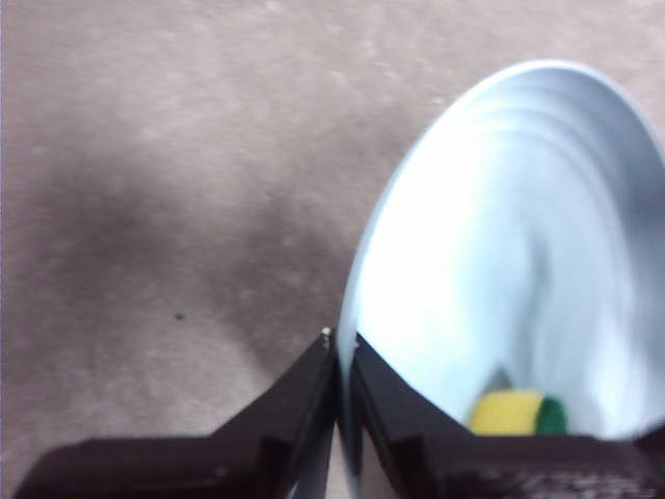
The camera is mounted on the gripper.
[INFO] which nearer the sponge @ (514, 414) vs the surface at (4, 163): the sponge @ (514, 414)
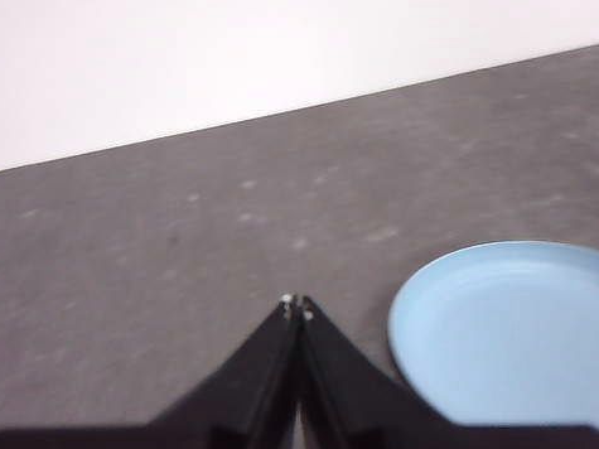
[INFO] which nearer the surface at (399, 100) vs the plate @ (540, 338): the plate @ (540, 338)
